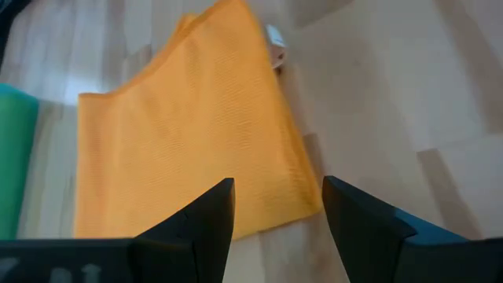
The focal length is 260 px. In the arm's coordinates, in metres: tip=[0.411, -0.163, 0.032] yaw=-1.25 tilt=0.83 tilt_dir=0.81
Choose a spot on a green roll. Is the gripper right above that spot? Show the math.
Green roll: at (18, 103)
Spot straight below the gripper: (300, 198)
Offset right in the image ≈ -0.366 m
Offset up in the image ≈ 0.147 m
Image right, in the arm's axes = (cos(yaw), sin(yaw)) = (cos(-1.25), sin(-1.25)) = (0.315, -0.949)
Image up, in the arm's axes = (-sin(yaw), cos(yaw)) = (0.949, 0.315)
Move = offset right × image right + offset up × image up = -0.366 × (0.315, -0.949) + 0.147 × (0.949, 0.315) = (0.024, 0.394) m
New position = tip + move = (0.411, -0.163) + (0.024, 0.394) = (0.435, 0.231) m
Length of the move = √(0.024² + 0.394²) = 0.395 m
Lined up (within 0.02 m)? 0.395 ≥ 0.02, so no
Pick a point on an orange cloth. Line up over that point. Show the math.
Orange cloth: at (192, 126)
Spot straight below the gripper: (300, 198)
Offset right in the image ≈ -0.073 m
Offset up in the image ≈ 0.055 m
Image right, in the arm's axes = (cos(yaw), sin(yaw)) = (cos(-1.25), sin(-1.25)) = (0.315, -0.949)
Image up, in the arm's axes = (-sin(yaw), cos(yaw)) = (0.949, 0.315)
Move = offset right × image right + offset up × image up = -0.073 × (0.315, -0.949) + 0.055 × (0.949, 0.315) = (0.029, 0.087) m
New position = tip + move = (0.411, -0.163) + (0.029, 0.087) = (0.440, -0.076) m
Length of the move = √(0.029² + 0.087²) = 0.092 m
Lined up before the move (within 0.02 m)? 0.092 ≥ 0.02, so no
